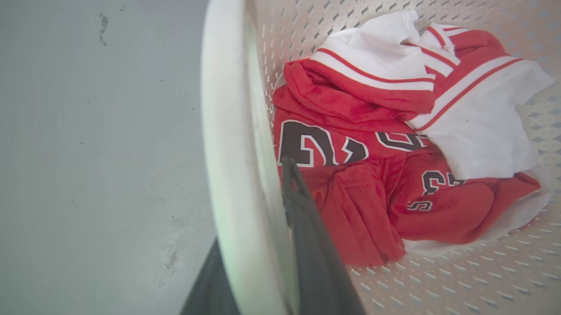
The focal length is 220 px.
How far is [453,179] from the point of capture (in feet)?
0.603

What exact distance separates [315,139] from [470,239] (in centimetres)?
16.1

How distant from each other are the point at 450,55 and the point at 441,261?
17.9 cm

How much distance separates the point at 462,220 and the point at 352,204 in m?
0.097

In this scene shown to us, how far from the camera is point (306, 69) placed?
197mm

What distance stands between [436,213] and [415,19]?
0.171 meters

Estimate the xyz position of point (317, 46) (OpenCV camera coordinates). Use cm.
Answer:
(3.5, -9.6, 19.7)

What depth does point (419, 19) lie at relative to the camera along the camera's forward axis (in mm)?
186

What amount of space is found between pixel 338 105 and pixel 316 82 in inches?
1.22

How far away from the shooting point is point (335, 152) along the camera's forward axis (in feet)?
0.659

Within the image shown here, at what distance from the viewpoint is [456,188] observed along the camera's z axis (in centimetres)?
18.4

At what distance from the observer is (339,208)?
190mm

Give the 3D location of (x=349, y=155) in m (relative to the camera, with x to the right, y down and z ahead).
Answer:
(0.066, 0.004, 0.201)

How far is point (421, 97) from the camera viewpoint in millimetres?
181

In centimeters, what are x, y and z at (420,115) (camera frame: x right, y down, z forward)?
(12.5, -3.1, 18.8)

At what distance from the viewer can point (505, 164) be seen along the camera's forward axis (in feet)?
0.600

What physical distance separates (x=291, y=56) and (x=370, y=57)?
0.227ft

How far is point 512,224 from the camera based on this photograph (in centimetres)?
18.2
